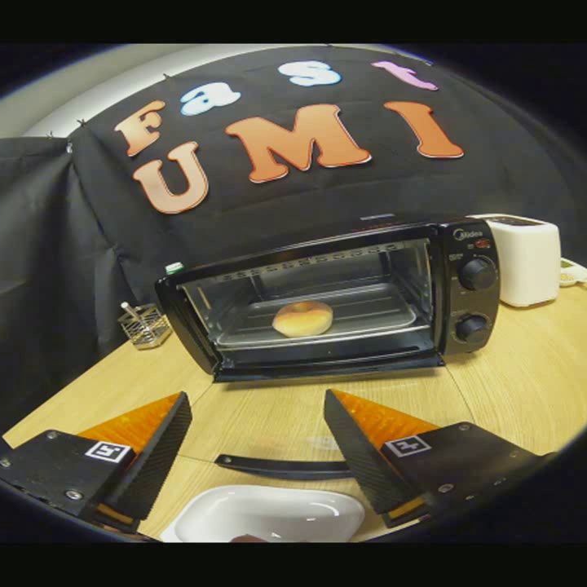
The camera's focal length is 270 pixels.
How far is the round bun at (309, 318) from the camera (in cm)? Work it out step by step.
True size ≈ 7.2 cm
Endpoints: (272, 322), (333, 316)
Size in the image = sqrt((333 - 272)^2 + (322 - 316)^2) = 61 px
Distance from the camera = focal length * true size / size in the image = 270 * 7.2 / 61 = 31.9 cm
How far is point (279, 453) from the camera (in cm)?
22.8
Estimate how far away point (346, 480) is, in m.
0.171
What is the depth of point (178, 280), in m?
0.287
